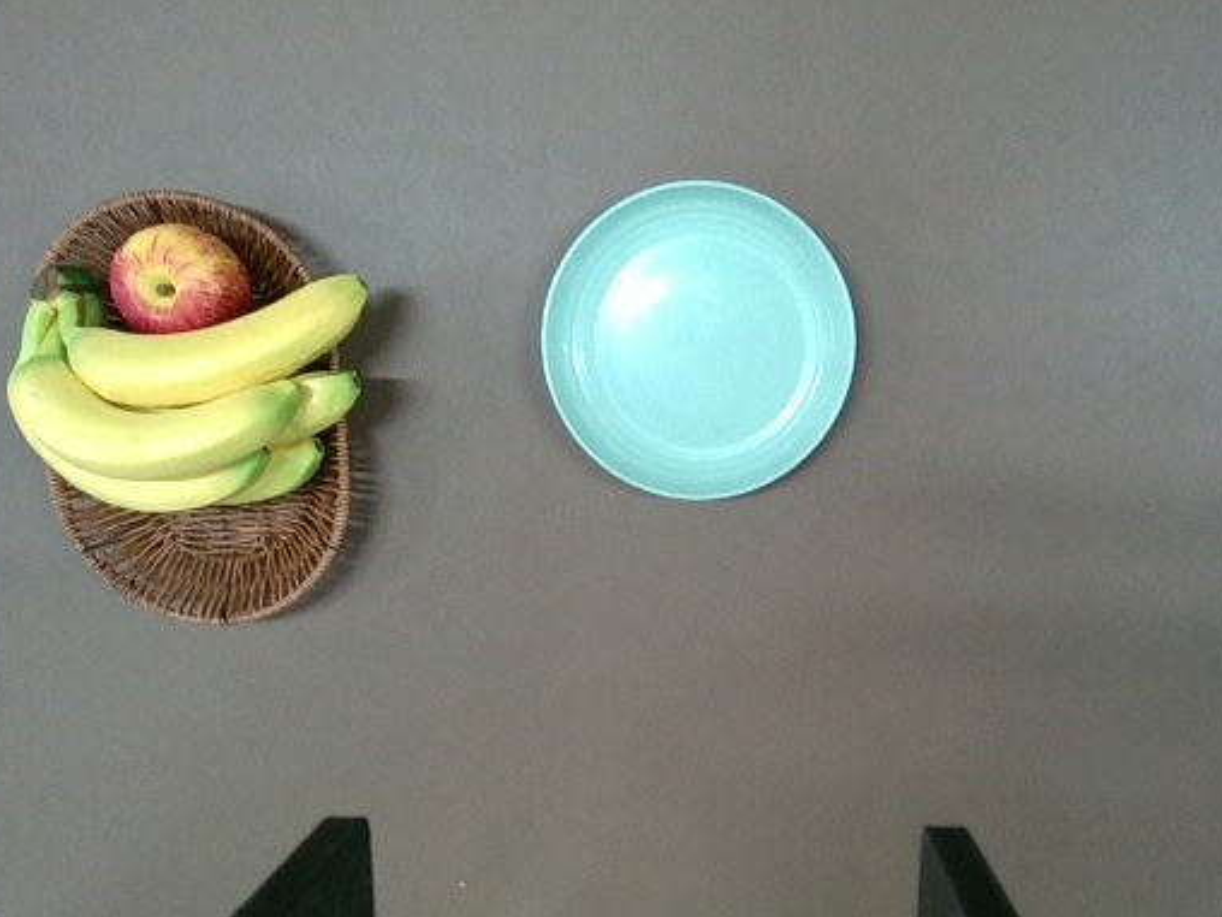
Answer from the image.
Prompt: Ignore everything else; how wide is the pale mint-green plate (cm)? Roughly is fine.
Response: 20 cm

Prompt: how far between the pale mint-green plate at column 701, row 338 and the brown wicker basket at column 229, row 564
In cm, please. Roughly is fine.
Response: 36 cm

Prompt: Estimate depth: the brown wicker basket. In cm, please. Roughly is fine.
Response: 64 cm

